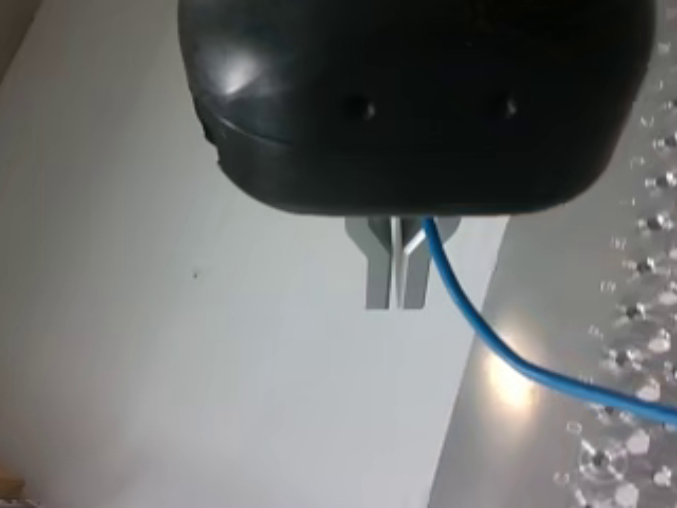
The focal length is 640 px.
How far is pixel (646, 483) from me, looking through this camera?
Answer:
23 centimeters
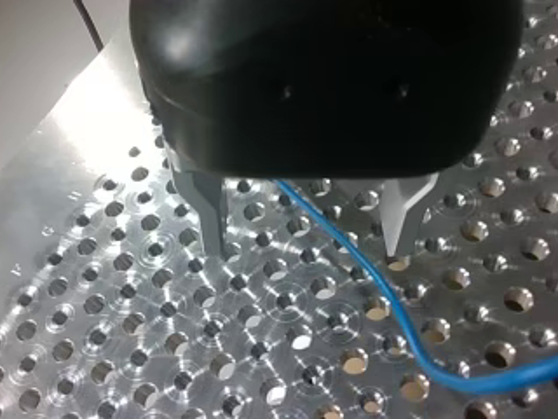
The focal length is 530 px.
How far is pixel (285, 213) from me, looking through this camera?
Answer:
21 centimeters
